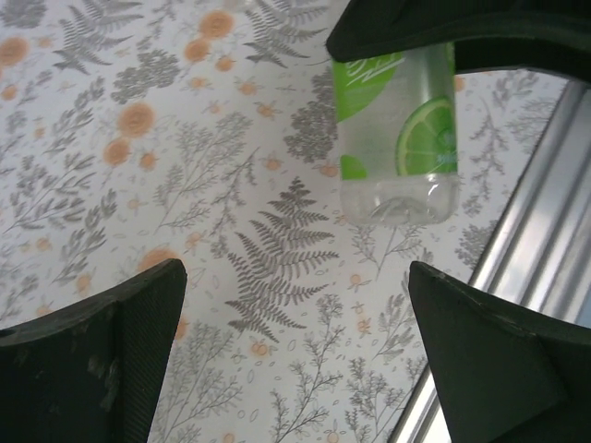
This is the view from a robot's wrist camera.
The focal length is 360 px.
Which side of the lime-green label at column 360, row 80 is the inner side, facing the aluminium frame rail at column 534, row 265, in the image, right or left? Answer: Right.
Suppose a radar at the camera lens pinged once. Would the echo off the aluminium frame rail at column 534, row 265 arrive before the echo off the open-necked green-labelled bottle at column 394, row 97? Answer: No.
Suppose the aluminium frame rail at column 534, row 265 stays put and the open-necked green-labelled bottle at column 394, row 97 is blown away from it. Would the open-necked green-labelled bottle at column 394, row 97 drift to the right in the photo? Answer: No.
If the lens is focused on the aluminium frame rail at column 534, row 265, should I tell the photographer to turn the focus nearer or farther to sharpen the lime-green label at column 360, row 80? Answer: Nearer.
